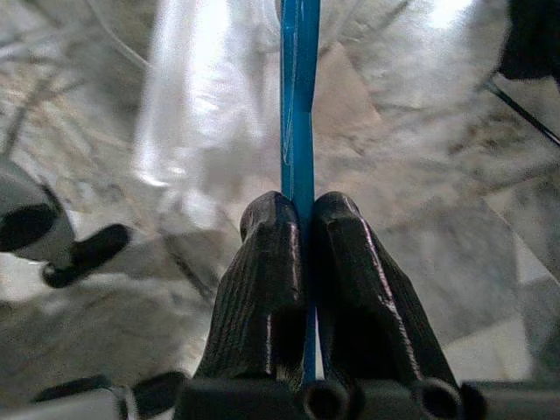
Q: Identify whichever of pixel (409, 232) and pixel (93, 371) lies farther from the camera.
[A] pixel (409, 232) [B] pixel (93, 371)
A: [A]
Q: Quick one: depth of pixel (423, 60)?
[A] 520mm [B] 1039mm [C] 260mm
A: [B]
Q: What's the distance from my viewpoint to pixel (429, 17)?
[A] 1824mm [B] 5019mm [C] 3026mm [D] 1100mm
A: [D]
Q: Which sits in front relative to the camera, pixel (73, 344) or pixel (367, 250)?
[A] pixel (73, 344) [B] pixel (367, 250)
A: [B]
